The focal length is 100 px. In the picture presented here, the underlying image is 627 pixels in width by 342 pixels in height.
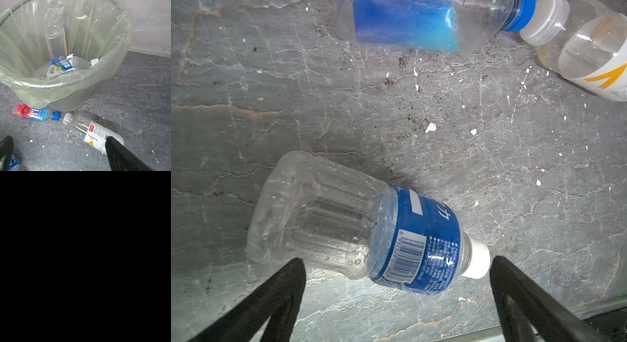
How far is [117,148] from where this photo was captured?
0.09 meters

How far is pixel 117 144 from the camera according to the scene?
89 millimetres

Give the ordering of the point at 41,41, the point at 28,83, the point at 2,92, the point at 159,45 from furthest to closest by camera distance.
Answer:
the point at 159,45 → the point at 2,92 → the point at 41,41 → the point at 28,83

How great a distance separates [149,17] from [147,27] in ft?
0.12

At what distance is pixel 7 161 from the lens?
6.9 cm

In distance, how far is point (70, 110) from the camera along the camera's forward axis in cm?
35.3

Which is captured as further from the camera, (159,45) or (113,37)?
(159,45)

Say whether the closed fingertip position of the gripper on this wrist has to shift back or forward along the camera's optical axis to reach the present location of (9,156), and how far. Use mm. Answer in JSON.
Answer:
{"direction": "back", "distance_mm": 19}

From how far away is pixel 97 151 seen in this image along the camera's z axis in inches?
13.64

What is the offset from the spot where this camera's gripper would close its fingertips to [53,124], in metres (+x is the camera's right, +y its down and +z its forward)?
(-0.102, 0.094, 0.267)

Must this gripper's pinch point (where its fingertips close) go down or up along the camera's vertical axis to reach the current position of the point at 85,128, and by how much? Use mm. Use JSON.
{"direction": "down", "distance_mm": 77}

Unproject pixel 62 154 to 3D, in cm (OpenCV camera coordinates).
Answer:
(-8.2, 22.6, 32.4)

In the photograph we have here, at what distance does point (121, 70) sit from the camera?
0.49 m

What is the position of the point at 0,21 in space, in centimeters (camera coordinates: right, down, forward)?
(-18.1, -13.0, 16.8)

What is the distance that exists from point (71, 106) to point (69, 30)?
8.92 inches

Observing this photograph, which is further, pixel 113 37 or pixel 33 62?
pixel 33 62

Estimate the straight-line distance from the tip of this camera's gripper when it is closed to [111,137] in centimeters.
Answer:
4.8

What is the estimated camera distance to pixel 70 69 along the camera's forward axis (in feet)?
0.74

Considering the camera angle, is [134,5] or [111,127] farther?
[134,5]

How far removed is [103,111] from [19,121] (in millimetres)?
343

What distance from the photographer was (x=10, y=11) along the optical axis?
183 millimetres

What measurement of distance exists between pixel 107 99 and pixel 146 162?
0.682ft

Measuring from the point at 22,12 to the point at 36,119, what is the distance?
11.77 inches

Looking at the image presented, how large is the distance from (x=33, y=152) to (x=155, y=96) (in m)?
0.50

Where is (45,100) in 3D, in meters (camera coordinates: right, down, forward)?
(-0.073, 0.026, 0.164)

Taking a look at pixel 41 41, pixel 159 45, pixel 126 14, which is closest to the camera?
pixel 126 14

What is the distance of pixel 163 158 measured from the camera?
1.205 feet
